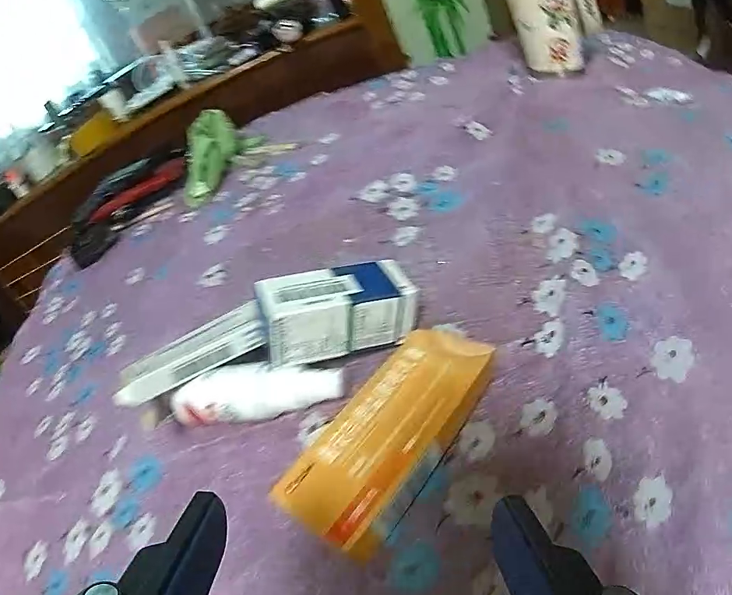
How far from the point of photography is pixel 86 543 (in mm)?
220

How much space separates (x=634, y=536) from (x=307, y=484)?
13.1cm

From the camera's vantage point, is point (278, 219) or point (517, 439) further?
point (278, 219)

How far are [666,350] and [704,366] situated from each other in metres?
0.021

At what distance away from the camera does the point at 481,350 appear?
201mm

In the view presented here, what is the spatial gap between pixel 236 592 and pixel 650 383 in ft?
0.681

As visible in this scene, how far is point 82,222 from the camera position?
58.6 cm

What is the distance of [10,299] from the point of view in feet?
3.444

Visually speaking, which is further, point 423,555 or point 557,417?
point 557,417

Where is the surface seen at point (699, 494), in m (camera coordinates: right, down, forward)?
(0.130, 0.070, 0.139)

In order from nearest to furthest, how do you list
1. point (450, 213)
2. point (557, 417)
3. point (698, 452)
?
point (698, 452)
point (557, 417)
point (450, 213)

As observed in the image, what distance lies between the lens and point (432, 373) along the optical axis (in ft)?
0.664

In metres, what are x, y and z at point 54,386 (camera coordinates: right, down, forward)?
(-0.282, 0.070, 0.359)

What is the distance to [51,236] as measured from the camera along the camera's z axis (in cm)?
91.1

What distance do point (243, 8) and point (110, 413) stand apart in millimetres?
810

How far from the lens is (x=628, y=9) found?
309.0 centimetres

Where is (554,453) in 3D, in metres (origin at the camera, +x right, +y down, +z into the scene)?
(0.078, 0.062, 0.178)

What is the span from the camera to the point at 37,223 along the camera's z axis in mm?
887

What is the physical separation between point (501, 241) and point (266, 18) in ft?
2.388

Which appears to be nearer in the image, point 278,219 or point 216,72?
point 278,219

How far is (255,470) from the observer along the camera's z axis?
0.223 m

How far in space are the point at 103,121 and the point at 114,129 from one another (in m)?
0.030

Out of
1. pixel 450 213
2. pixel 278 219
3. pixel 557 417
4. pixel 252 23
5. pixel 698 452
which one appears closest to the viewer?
pixel 698 452
